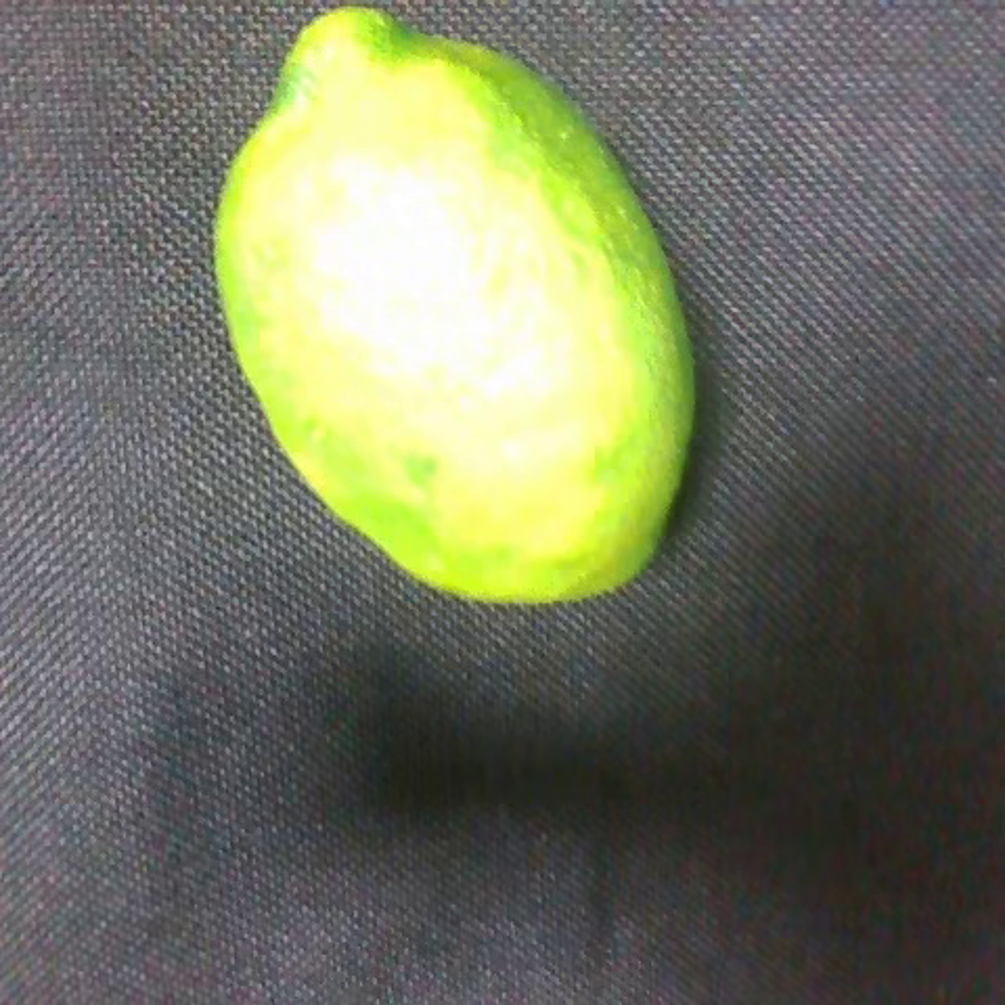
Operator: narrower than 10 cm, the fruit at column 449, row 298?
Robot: Yep.
